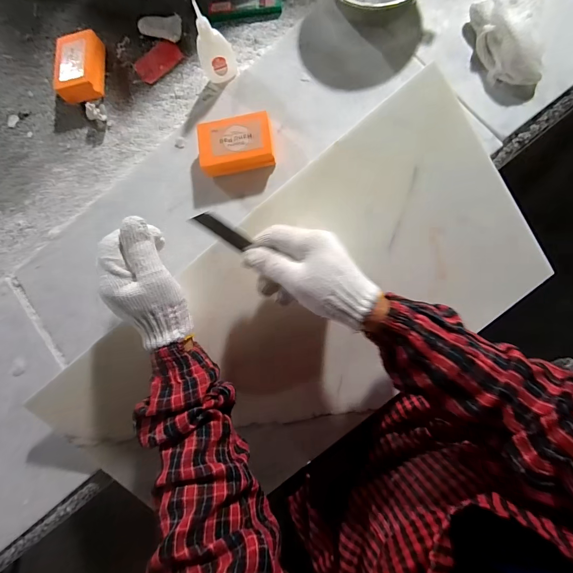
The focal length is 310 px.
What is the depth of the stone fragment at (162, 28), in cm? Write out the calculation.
Endpoints: (138, 30), (182, 27)
Physical span ≈ 6.6 cm
Span in the image = √((182 - 138)² + (30 - 27)²) = 44 px
Depth = focal length · physical span / span in the image = 310 · 6.6 / 44 = 46.5 cm
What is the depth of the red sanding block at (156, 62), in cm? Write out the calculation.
Endpoints: (139, 78), (177, 45)
Physical span ≈ 7.5 cm
Span in the image = √((177 - 139)² + (78 - 45)²) = 50 px
Depth = focal length · physical span / span in the image = 310 · 7.5 / 50 = 46.5 cm
